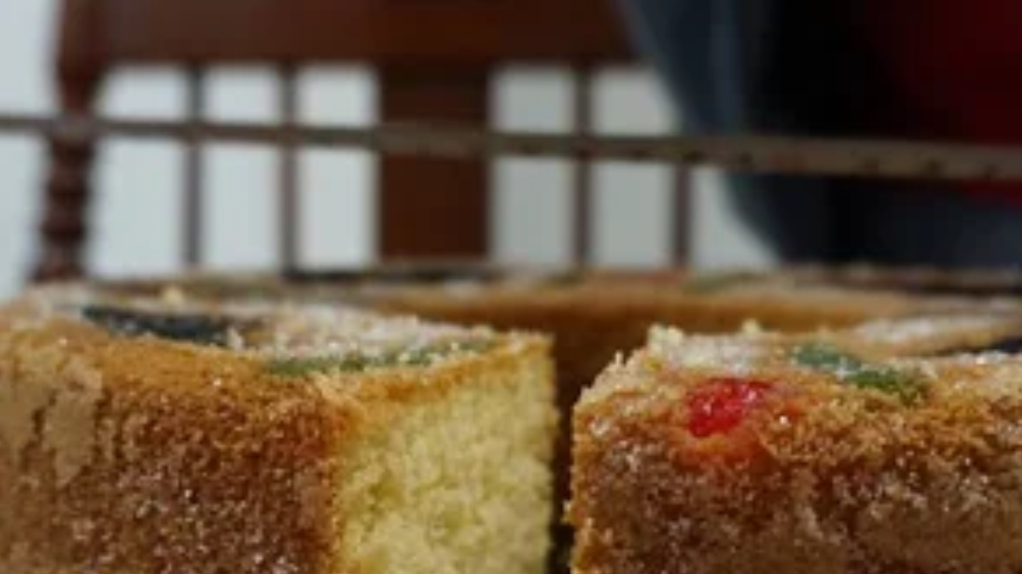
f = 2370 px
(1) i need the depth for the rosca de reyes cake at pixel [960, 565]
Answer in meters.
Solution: 0.453 m.
